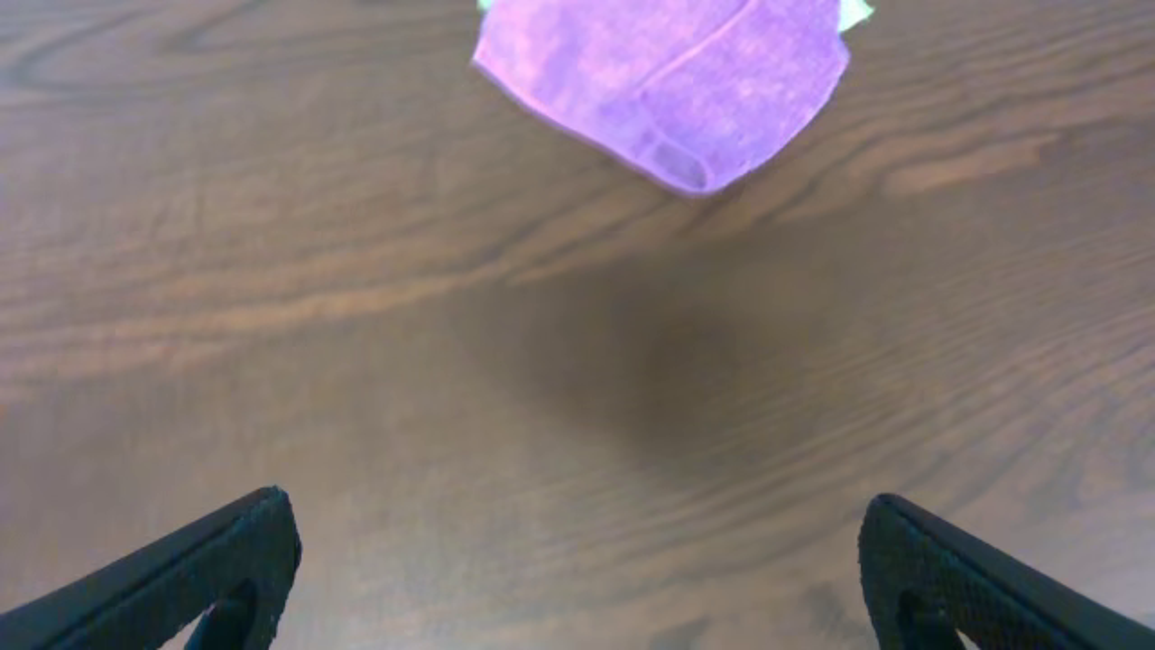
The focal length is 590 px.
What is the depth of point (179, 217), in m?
0.34
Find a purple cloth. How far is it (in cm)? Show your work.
Pixel: (688, 82)
Endpoints: (517, 97), (827, 97)
Size in pixels = 827 − 517 = 310 px
True size ≈ 18.8 cm
Depth = focal length × true size ÷ size in pixels = 590 × 18.8 ÷ 310 = 35.8 cm
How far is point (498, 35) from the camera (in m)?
0.38
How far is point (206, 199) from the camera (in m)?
0.35
